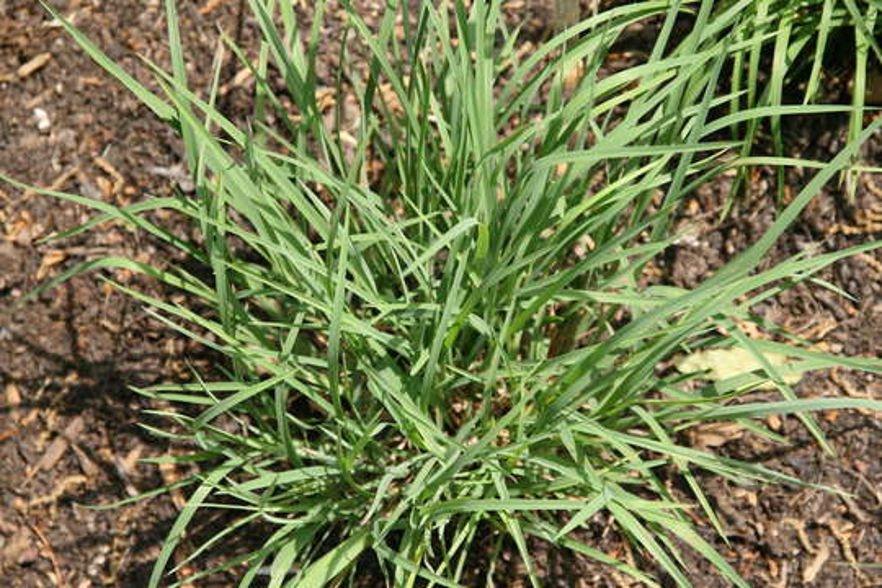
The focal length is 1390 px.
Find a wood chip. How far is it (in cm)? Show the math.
Location: (57, 448)
Edge pixels: (28, 479), (82, 418)
Apparent size = sqrt((82 - 28)^2 + (479 - 418)^2) = 81 px
Real size ≈ 4.3 cm
Distance = focal length * real size / apparent size = 1390 * 4.3 / 81 = 73.8 cm
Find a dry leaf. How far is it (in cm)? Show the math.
Location: (732, 365)
Edge pixels: (677, 361), (801, 376)
Apparent size = sqrt((801 - 677)^2 + (376 - 361)^2) = 125 px
Real size ≈ 6.5 cm
Distance = focal length * real size / apparent size = 1390 * 6.5 / 125 = 72.3 cm
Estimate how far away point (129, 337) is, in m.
0.747
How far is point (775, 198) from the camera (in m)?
0.758
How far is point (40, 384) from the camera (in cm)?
74.9
